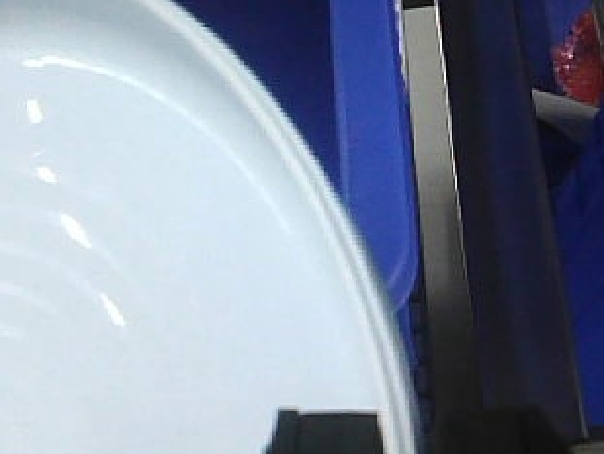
How far into the scene is point (515, 267), counting from the camera? Answer: 40.6 cm or so.
For this image, determine the depth of point (346, 69). Answer: The camera is 27.4 cm from point (346, 69).
Does the camera see the glossy pale bluish-white plate located at (36, 368) at a greater distance than point (497, 261)? (yes/no) Answer: no
So how far away from us is point (333, 445) in this picture? Answer: About 10.0 cm.
In this picture, how far from the camera is point (491, 190)? Answer: Close to 42.5 cm.
